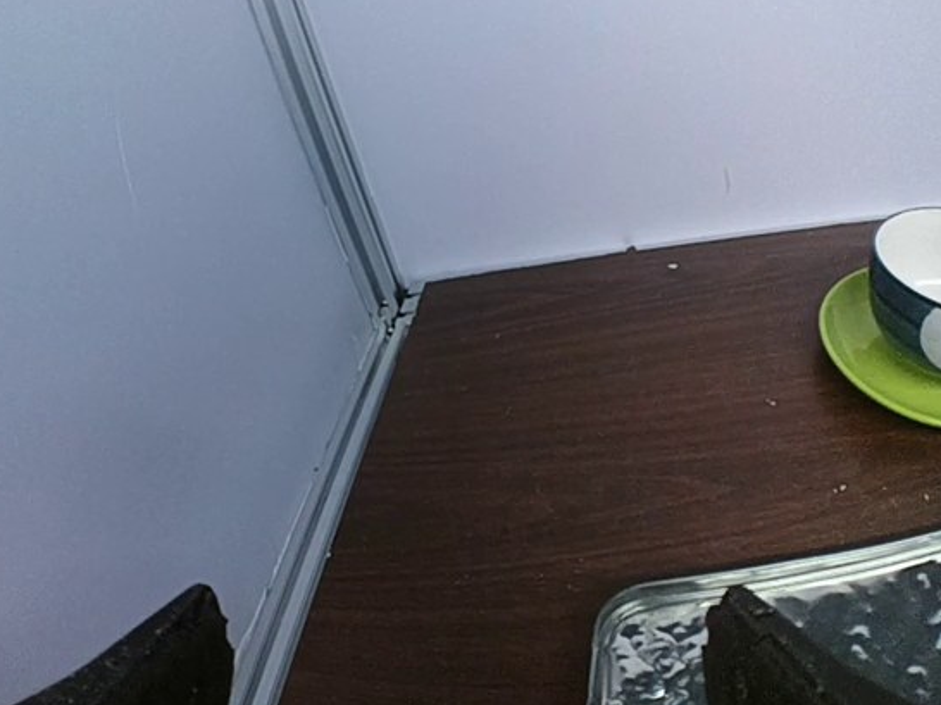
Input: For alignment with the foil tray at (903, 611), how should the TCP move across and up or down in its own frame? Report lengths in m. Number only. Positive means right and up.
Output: (0.173, -0.082)
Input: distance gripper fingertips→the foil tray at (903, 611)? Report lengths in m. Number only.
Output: 0.196
